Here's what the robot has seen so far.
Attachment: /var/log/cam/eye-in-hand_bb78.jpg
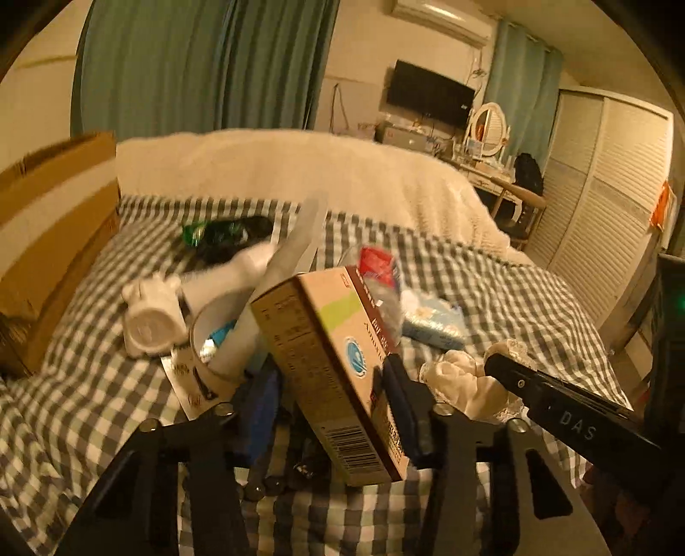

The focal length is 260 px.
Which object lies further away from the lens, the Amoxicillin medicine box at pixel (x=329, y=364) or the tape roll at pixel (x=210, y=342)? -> the tape roll
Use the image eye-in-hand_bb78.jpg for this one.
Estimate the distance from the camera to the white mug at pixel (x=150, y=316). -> 13.9 centimetres
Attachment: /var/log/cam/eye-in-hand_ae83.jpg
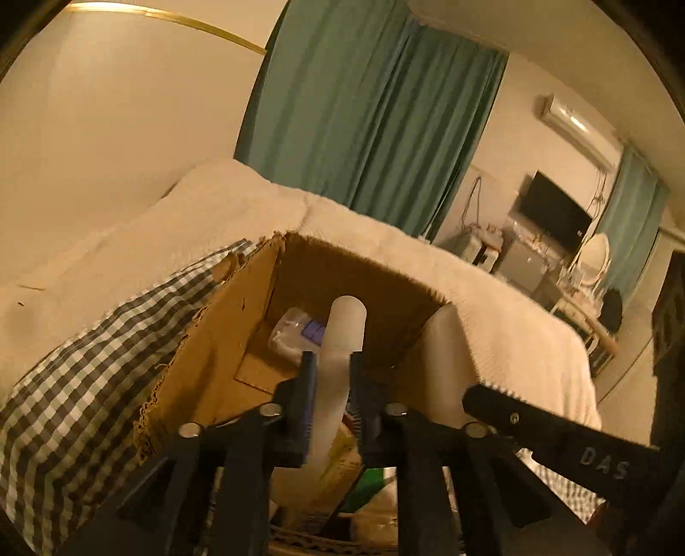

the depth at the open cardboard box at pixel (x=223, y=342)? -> 19.9 centimetres
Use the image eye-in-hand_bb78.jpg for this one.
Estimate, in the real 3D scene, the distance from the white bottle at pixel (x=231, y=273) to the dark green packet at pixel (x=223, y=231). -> 6.6 centimetres
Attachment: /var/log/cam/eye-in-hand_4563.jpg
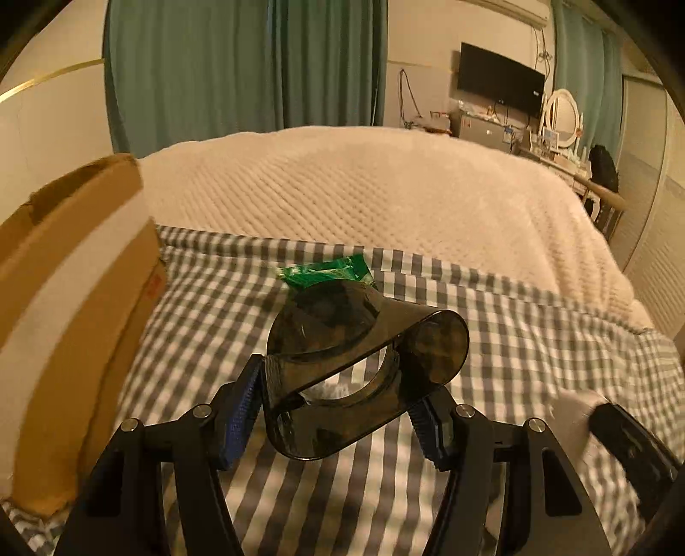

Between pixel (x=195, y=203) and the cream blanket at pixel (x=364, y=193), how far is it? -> 22.6 centimetres
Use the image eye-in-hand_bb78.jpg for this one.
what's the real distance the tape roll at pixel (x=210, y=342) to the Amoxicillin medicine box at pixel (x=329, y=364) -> 12.5 centimetres
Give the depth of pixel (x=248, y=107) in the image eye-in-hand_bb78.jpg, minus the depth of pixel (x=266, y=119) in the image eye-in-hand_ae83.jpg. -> 89.9 centimetres
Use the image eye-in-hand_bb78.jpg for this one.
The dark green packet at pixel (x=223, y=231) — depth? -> 24.2 centimetres
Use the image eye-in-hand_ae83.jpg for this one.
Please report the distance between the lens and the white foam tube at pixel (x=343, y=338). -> 13.1 centimetres
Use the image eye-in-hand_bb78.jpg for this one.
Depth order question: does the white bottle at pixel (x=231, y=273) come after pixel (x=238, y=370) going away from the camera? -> yes
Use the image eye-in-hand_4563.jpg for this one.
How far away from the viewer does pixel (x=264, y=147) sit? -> 38.0 centimetres
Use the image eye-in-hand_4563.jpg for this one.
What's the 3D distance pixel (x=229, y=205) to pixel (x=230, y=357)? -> 20.7 centimetres
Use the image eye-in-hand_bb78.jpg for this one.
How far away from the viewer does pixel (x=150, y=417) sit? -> 11.7 centimetres
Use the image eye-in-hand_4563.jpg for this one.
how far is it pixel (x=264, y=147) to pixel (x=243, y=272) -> 25.7 centimetres
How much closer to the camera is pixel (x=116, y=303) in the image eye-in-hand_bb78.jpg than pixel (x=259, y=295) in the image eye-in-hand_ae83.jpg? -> 9.7 centimetres
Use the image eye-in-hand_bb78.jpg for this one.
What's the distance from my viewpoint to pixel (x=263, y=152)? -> 40.7 centimetres
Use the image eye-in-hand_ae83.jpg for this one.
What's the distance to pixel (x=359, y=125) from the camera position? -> 182.5 centimetres
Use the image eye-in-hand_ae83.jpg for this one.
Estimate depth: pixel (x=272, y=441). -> 6.8 centimetres
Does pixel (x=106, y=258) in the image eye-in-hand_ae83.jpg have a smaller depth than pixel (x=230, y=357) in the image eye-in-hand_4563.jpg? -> no
